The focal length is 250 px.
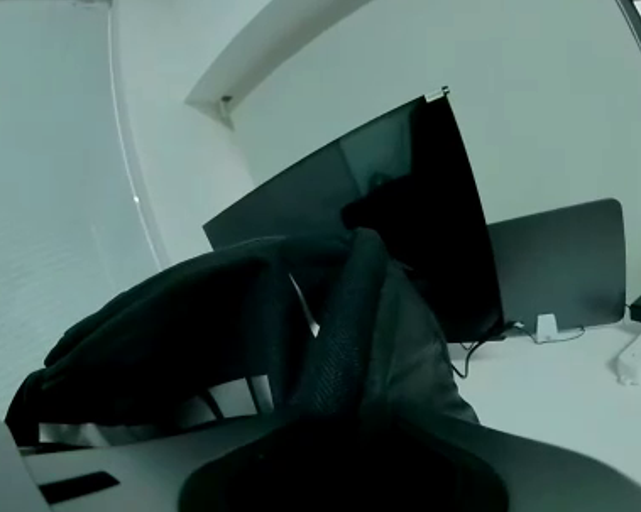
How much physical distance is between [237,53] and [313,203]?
2.444ft

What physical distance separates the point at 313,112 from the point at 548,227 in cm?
73.1

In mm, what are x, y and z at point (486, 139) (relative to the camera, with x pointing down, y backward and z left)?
(-300, -528, -399)

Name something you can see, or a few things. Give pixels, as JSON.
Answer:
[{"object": "black strap", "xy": [356, 332]}]

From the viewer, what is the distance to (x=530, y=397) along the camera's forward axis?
0.928 feet

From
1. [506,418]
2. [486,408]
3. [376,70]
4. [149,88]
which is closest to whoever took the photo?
[506,418]

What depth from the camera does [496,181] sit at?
542 mm

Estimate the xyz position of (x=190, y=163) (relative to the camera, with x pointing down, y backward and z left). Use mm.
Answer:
(-339, -875, 474)

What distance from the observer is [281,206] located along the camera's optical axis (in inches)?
18.48

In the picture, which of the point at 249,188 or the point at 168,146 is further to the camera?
the point at 249,188

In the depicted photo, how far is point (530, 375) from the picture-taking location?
0.321 m

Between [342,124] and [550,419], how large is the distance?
2.794 ft

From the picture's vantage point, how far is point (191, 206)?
0.856 meters

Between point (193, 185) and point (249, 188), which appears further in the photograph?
point (249, 188)

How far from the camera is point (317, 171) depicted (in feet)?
1.309

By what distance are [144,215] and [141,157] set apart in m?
0.197

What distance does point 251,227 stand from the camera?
53.9 cm

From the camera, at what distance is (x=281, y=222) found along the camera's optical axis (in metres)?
0.483
